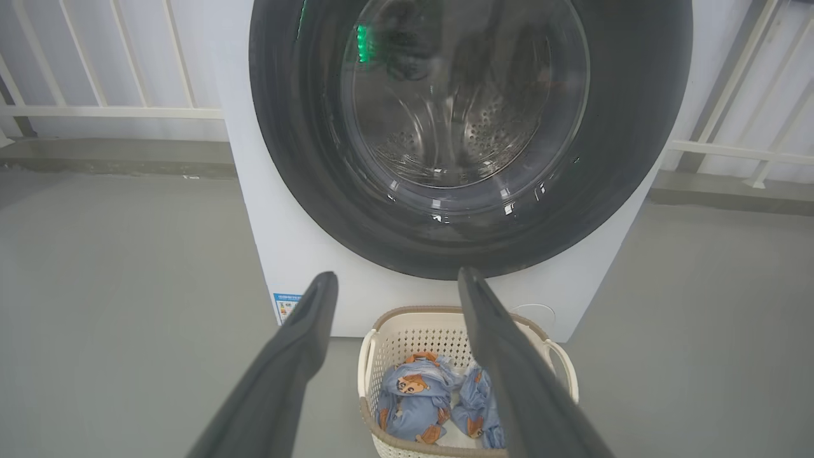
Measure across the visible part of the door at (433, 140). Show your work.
Physical size ≈ 48.0 cm
Edge pixels: (264, 140), (665, 140)
Apparent size = 665 - 264 = 401 px
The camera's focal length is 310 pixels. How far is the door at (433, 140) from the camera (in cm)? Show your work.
Distance from the camera = focal length * physical size / apparent size = 310 * 48.0 / 401 = 37.1 cm
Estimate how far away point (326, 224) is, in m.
0.44
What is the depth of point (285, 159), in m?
0.39
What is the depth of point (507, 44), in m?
0.37
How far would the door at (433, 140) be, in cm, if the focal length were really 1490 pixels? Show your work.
Distance from the camera = focal length * physical size / apparent size = 1490 * 48.0 / 401 = 178.4 cm
